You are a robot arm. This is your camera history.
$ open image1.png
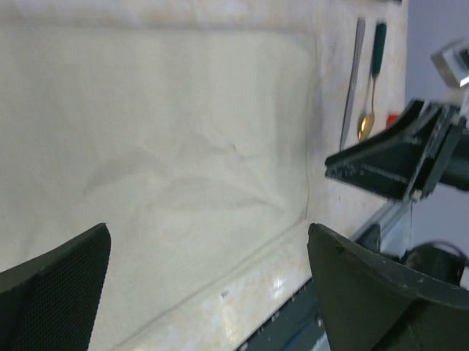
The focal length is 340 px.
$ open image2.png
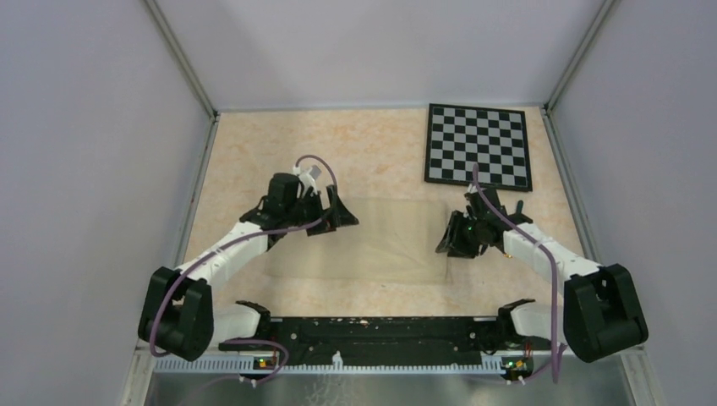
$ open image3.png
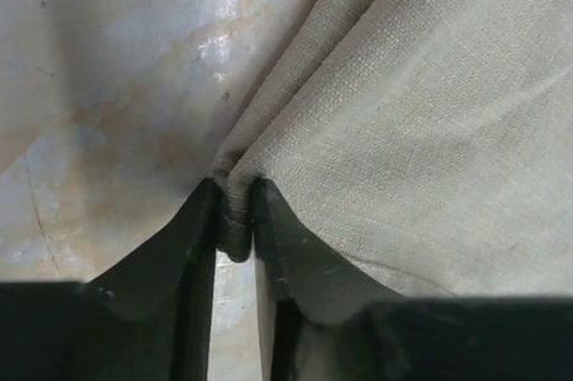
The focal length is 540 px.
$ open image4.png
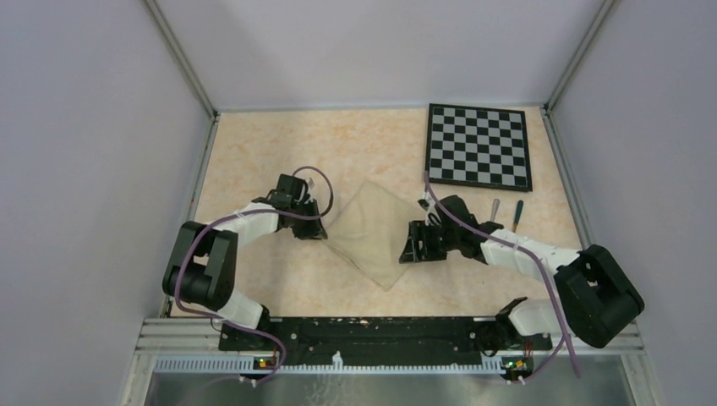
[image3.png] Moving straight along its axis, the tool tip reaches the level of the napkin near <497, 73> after 4.3 centimeters.
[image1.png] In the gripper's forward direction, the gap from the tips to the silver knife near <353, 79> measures 35.6 centimeters.
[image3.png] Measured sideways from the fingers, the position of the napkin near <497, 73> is 8.5 centimeters right.
